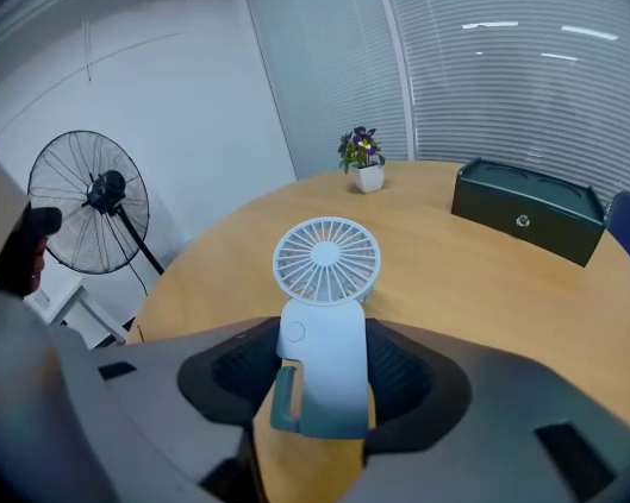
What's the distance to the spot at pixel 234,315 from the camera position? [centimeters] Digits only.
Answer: 23.8
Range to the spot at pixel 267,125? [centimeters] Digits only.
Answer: 139.1
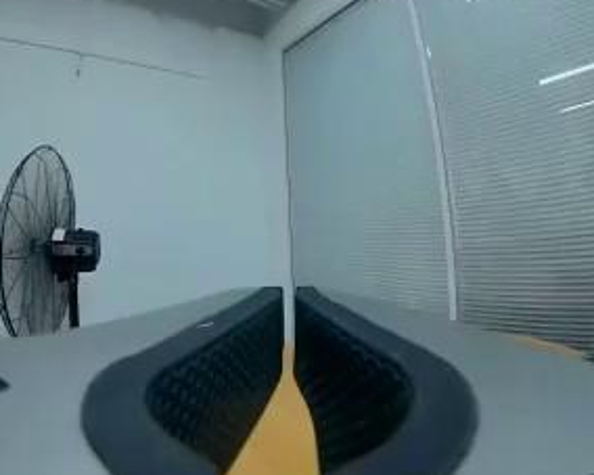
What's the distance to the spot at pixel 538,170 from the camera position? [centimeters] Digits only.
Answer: 97.8
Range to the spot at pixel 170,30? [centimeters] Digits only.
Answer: 196.3
